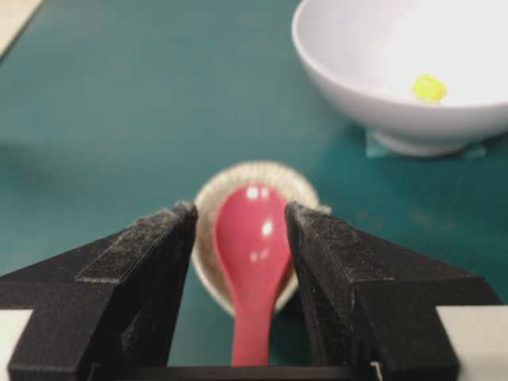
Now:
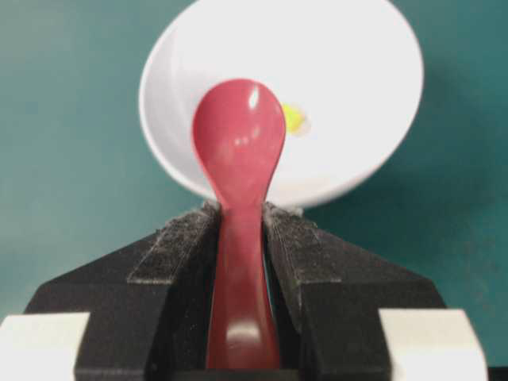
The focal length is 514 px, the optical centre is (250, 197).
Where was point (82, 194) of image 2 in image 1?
[200, 133]
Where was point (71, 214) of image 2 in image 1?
[185, 148]
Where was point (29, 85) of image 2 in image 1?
[166, 52]
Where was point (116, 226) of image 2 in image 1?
[231, 163]
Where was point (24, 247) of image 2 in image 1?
[130, 168]
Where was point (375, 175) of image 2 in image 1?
out of view
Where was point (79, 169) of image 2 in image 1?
[202, 115]
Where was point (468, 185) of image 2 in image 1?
out of view
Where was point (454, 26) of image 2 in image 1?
out of view
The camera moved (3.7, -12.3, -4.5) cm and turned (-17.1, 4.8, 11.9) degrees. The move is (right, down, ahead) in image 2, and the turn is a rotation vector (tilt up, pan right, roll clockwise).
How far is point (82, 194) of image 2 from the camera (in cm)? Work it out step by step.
Match in image 1: (200, 133)
Lens distortion: small
With the camera's turn undone = (200, 133) rotated by (17.1, -4.8, -11.9) degrees = (120, -17)
Parallax in y = -17 - 194 = -211 px
Pixels from centre = -17 - 197 = -214 px
Depth = (focal length × move down - pixels from centre × move ahead) / parallax = (514 × (-12.3) - (-214) × (-4.5)) / (-211) = (-6322.2 - 963) / (-211) = -7285.2 / (-211) = 34.5 cm
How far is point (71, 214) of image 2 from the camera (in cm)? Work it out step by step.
Match in image 1: (185, 148)
Lens distortion: small
With the camera's turn undone = (185, 148) rotated by (17.1, -4.8, -11.9) degrees = (108, 4)
Parallax in y = 4 - 214 = -210 px
Pixels from centre = 4 - 197 = -193 px
Depth = (focal length × move down - pixels from centre × move ahead) / parallax = (514 × (-12.3) - (-193) × (-4.5)) / (-210) = (-6322.2 - 868.5) / (-210) = -7190.7 / (-210) = 34.2 cm
